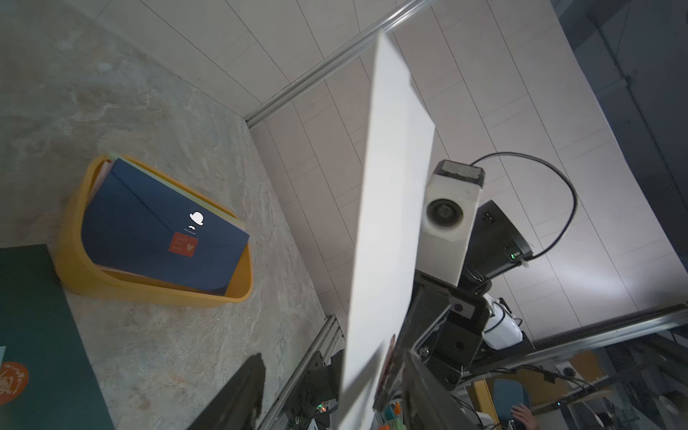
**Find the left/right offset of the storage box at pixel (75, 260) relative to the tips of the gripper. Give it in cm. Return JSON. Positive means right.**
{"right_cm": -25}

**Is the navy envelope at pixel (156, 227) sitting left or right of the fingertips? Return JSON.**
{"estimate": "left"}

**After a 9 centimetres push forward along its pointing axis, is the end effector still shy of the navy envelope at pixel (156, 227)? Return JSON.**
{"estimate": true}

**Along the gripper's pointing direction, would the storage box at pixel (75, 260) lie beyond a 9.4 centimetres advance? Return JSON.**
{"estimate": true}

